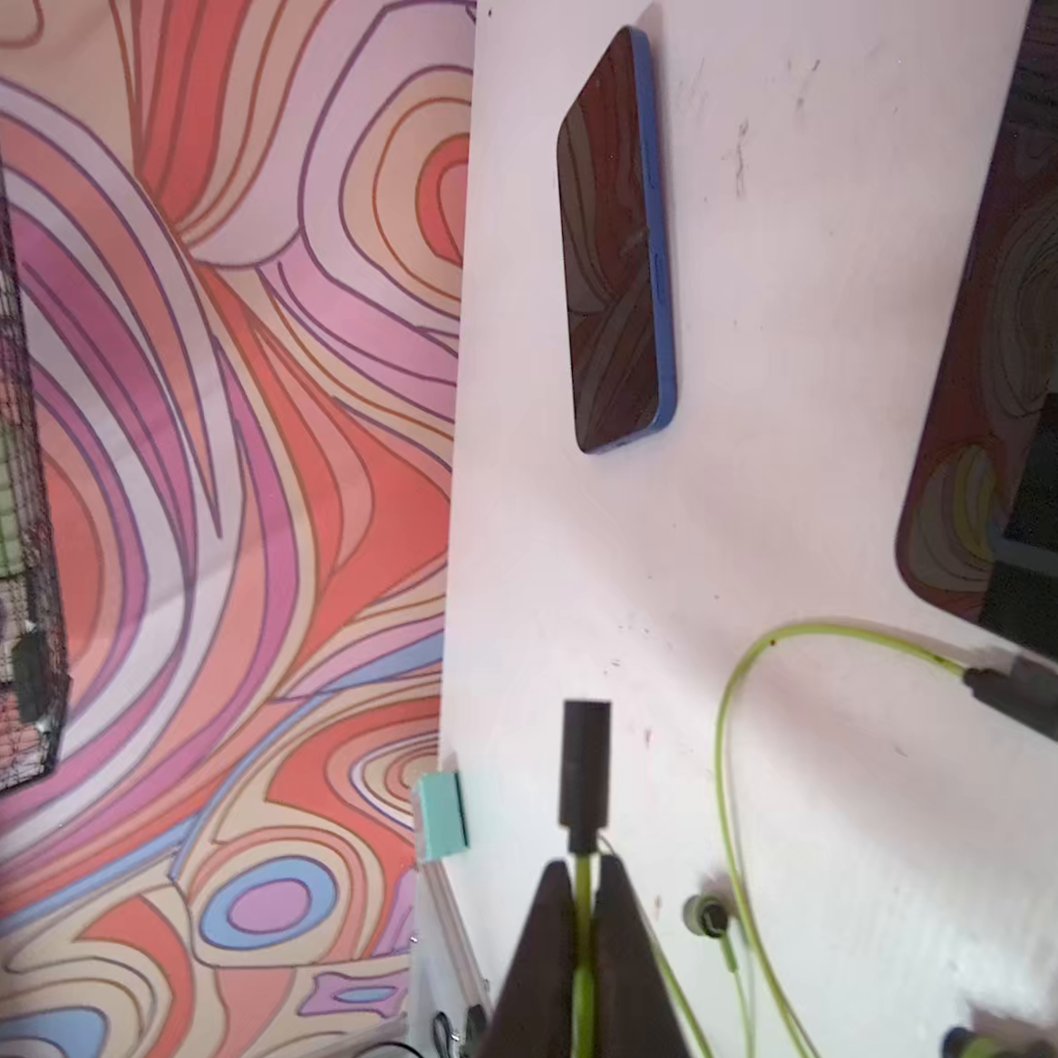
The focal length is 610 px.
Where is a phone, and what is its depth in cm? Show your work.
Position in the image: (608, 138)
Edges: (602, 56), (627, 440)
Apparent size = √((627 − 602)² + (440 − 56)²) = 385 px
Real size ≈ 15.4 cm
Depth = focal length × real size ÷ apparent size = 610 × 15.4 ÷ 385 = 24.4 cm
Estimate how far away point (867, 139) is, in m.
0.161
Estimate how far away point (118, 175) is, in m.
0.409
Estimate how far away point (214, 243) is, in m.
0.441
